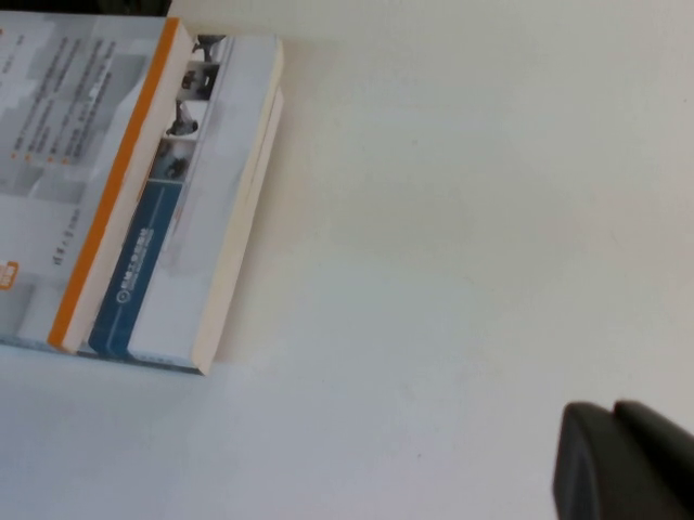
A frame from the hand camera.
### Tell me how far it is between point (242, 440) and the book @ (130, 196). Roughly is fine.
139mm.

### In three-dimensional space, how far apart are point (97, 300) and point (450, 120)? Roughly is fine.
225mm.

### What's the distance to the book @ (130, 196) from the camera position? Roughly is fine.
345mm.

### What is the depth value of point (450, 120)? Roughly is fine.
398mm.

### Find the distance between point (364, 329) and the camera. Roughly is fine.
352mm.

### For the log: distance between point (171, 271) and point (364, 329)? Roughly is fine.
105mm.

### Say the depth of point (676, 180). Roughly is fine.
362mm.

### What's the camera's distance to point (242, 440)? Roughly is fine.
337mm.

